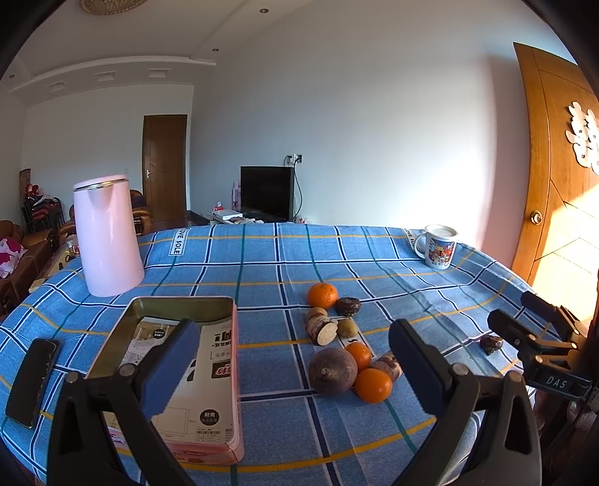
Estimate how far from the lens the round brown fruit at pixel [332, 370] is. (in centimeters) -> 18.4 centimeters.
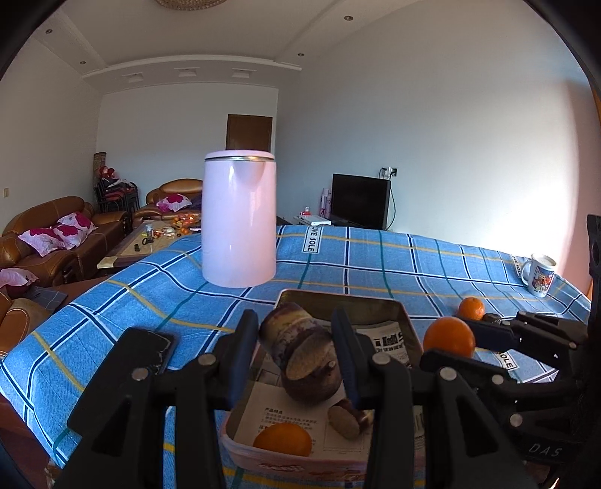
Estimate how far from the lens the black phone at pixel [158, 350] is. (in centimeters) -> 19.6 centimeters.
